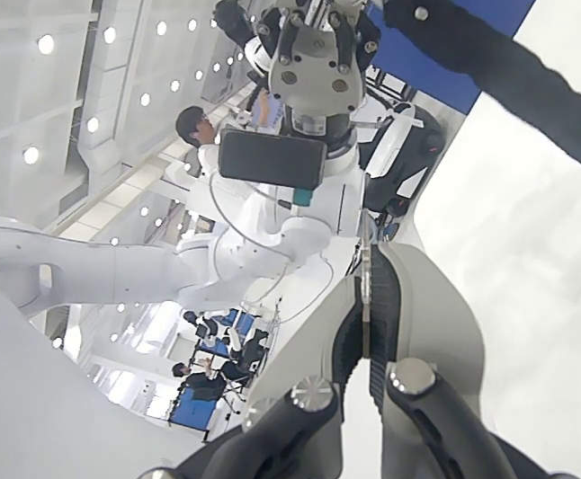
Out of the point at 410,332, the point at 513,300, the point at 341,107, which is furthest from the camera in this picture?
the point at 513,300

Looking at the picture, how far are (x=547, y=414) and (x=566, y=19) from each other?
0.535 m

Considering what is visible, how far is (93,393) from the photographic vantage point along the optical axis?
0.479 metres

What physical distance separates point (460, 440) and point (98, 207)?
21.734 feet

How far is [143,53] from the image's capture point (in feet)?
20.057

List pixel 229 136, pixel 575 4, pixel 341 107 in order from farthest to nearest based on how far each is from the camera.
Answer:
pixel 575 4
pixel 341 107
pixel 229 136

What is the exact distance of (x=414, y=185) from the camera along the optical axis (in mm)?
2487

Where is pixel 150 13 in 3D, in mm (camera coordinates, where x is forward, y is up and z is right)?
(5873, 2863, -1747)

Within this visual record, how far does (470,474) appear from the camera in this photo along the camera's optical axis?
0.064m

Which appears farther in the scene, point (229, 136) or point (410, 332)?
point (229, 136)

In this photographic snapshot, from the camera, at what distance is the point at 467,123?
742 millimetres

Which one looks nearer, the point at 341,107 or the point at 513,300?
the point at 341,107

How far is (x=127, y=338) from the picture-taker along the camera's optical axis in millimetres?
5183

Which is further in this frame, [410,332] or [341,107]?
[341,107]

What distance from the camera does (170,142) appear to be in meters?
7.055

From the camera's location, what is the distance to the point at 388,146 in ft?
8.072

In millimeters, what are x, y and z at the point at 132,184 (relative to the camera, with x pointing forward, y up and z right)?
(6516, 773, -2213)

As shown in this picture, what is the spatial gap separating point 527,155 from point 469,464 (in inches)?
21.32

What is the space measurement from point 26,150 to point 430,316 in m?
5.812

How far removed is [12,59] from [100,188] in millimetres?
2048

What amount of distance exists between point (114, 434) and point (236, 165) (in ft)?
1.089

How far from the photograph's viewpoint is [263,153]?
287 mm

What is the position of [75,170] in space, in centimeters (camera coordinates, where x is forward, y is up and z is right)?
(599.8, 89.2, -275.7)
